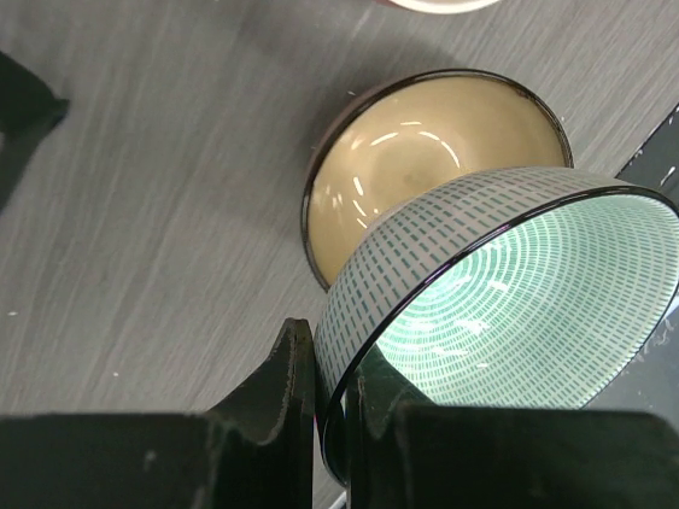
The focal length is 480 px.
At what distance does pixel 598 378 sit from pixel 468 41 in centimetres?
17.6

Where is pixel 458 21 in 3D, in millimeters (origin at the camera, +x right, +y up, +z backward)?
(60, 117, -240)

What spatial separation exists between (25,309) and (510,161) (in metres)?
0.288

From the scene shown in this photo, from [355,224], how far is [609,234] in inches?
4.77

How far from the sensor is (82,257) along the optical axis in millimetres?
273

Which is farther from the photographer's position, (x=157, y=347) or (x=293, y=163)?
(x=157, y=347)

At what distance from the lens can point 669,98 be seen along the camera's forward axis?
27.6 centimetres

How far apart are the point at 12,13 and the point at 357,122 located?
0.536 feet

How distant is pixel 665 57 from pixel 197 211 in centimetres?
27.5

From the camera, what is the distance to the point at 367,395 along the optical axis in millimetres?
84

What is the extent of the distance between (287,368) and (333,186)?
5.14 inches

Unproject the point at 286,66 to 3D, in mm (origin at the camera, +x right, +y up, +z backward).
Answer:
(-27, 94, -239)

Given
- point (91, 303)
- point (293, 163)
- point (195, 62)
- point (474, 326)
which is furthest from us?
point (91, 303)

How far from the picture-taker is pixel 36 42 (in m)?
0.219

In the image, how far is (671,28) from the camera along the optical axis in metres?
0.256

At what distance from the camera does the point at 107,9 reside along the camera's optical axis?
0.709 feet

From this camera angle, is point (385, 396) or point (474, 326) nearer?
point (385, 396)

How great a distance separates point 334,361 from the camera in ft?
0.335

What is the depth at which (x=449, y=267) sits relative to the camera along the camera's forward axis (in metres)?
0.092

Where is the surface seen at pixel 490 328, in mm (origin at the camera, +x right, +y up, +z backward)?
(56, -27, -174)

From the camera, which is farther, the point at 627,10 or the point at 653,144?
the point at 653,144

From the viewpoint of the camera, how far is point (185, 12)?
0.221 metres

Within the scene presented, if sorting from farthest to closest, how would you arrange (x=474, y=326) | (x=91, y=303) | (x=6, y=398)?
1. (x=6, y=398)
2. (x=91, y=303)
3. (x=474, y=326)
